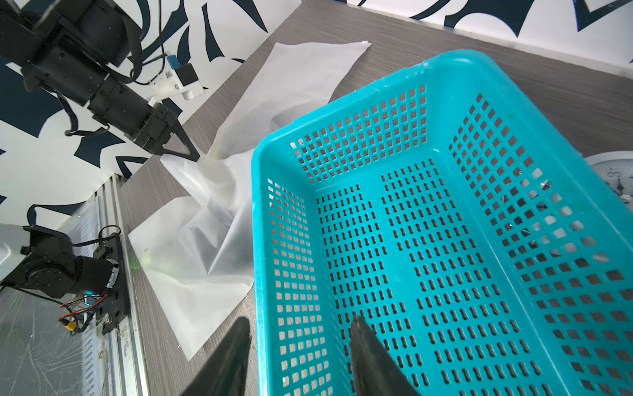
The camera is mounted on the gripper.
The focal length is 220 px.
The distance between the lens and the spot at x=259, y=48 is 23.3 in.
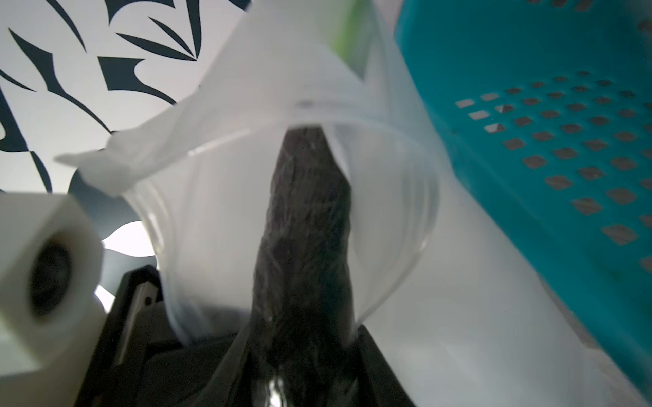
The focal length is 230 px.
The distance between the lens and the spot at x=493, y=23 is 4.8 in.
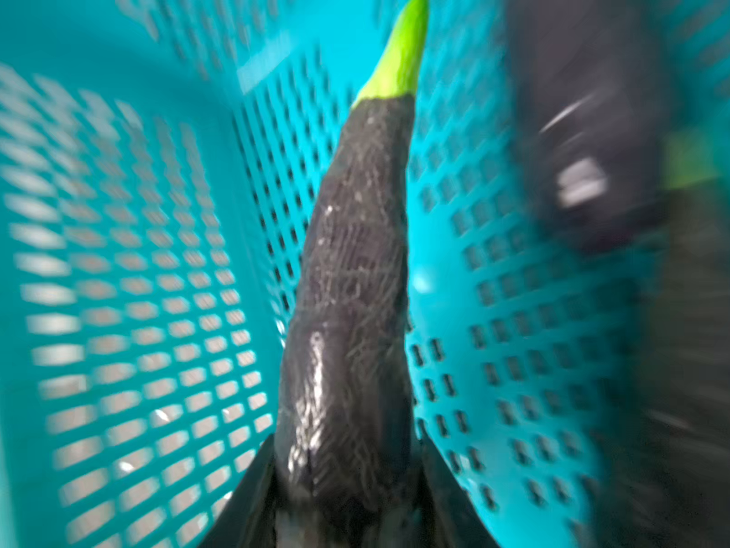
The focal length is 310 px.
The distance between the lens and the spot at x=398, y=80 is 2.9 in.
